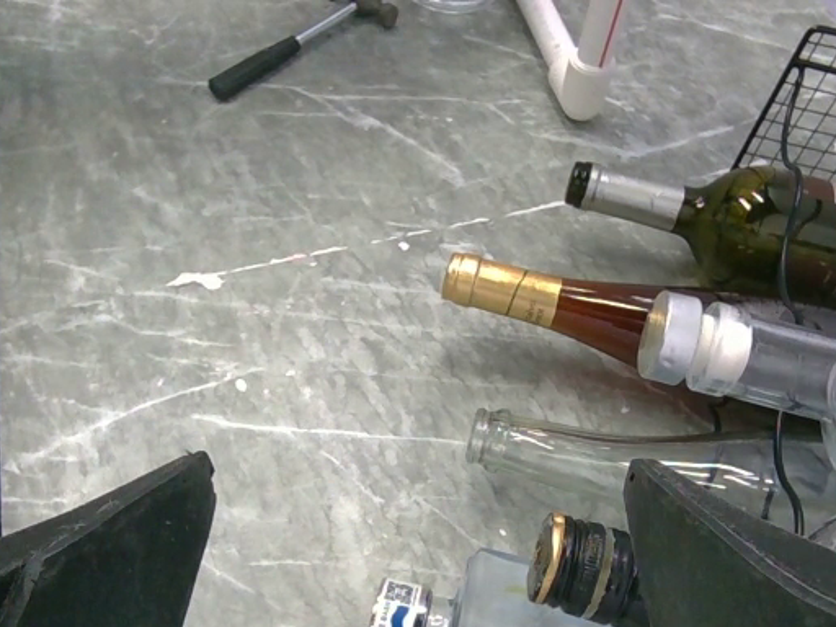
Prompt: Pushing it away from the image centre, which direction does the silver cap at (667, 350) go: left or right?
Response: Right.

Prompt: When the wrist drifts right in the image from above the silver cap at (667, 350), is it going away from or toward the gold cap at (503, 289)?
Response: Away from.

